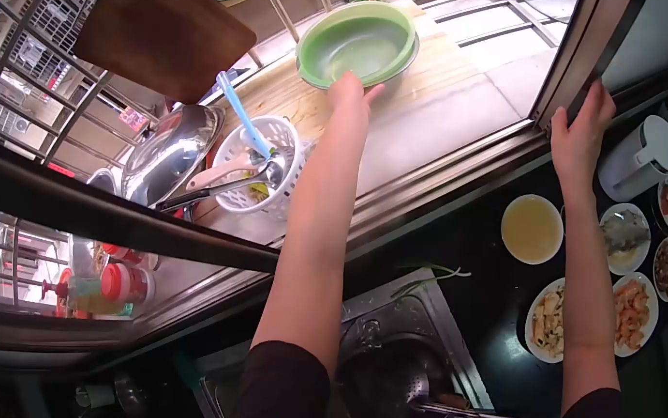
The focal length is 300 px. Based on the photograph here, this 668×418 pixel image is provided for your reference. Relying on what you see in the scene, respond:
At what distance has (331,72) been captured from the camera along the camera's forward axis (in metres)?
0.609

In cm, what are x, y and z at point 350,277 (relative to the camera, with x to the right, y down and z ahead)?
(3.6, 15.9, 68.4)

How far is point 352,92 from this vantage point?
0.410m

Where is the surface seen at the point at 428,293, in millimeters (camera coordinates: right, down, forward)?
(207, 189, 620)

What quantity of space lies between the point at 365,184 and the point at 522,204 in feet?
1.006

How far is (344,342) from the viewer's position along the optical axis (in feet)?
2.148

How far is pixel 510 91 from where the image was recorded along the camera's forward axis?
1.675 feet

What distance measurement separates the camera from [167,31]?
50.0 cm

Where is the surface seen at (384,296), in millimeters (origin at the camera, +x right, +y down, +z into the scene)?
(111, 199, 650)

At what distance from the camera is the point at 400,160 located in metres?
0.520

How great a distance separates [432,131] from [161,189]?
0.611m

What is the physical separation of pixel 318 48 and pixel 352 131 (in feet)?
1.092

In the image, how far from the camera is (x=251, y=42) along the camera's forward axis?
1.981 ft

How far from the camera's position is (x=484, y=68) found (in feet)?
1.792

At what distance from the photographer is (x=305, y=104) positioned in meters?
0.656

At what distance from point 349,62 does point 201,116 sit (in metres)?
0.386
